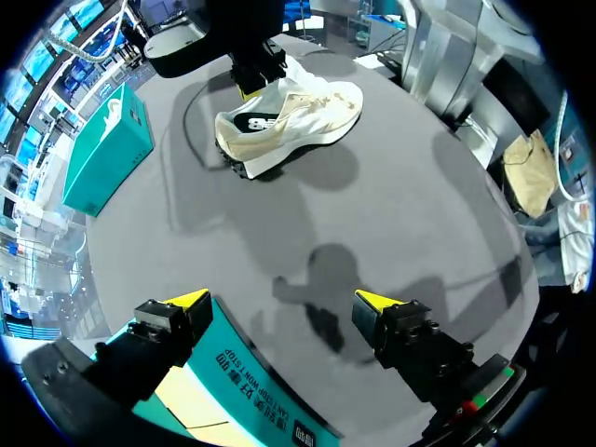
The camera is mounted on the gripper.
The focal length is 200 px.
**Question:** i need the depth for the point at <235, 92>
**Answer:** 41.0 centimetres

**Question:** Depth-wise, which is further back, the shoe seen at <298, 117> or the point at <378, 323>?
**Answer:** The shoe seen at <298, 117>

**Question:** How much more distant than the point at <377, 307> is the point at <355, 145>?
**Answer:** 24.7 centimetres

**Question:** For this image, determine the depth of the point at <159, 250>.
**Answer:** 31.8 centimetres

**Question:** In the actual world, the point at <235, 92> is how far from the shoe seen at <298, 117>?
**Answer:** 28.0 centimetres

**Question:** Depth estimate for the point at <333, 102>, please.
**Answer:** 28.6 centimetres

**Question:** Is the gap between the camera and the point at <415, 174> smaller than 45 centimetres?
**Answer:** Yes

